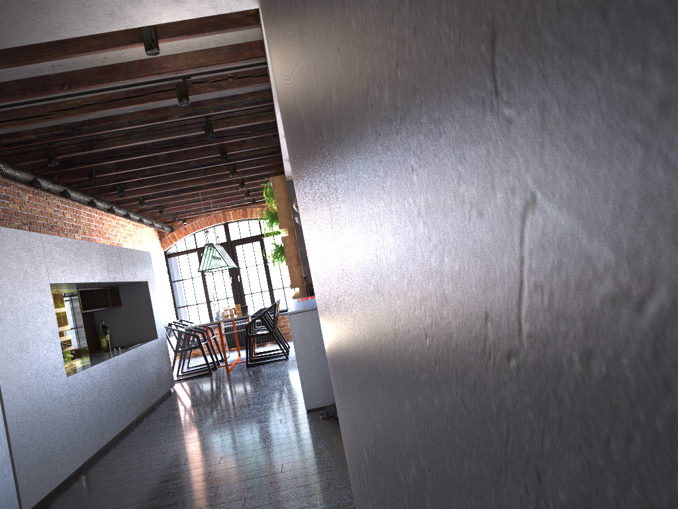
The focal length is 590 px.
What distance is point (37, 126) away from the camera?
4.81 meters

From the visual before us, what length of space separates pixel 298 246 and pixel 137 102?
12.7 ft

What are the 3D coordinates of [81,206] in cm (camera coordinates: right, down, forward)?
(-328, -66, 746)

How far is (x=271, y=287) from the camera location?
1118 centimetres

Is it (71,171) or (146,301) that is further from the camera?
(146,301)

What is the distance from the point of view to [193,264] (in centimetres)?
4706

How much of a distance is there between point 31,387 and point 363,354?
12.8ft

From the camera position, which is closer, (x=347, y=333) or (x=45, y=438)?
(x=347, y=333)

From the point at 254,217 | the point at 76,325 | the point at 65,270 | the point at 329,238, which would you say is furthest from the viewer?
the point at 254,217

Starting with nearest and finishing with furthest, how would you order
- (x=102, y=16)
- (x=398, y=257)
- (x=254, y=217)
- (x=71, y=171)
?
1. (x=398, y=257)
2. (x=102, y=16)
3. (x=71, y=171)
4. (x=254, y=217)

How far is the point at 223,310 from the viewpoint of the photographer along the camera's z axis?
8843 mm

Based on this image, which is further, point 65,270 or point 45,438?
point 65,270

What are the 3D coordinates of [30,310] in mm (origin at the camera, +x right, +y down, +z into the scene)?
(-2117, 357, 4025)

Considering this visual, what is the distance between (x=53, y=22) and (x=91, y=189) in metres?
5.14

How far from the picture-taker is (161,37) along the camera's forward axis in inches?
134

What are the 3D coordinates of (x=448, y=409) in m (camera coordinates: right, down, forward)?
(0.04, 0.06, 0.23)

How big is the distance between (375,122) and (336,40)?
11 centimetres

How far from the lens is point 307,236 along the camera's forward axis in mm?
2047

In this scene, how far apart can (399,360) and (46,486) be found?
4186 mm

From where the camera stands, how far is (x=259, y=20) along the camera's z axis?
3.44 metres

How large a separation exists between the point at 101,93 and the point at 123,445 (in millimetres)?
2856

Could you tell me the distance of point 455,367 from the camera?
208 millimetres

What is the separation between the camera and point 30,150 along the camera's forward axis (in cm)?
534
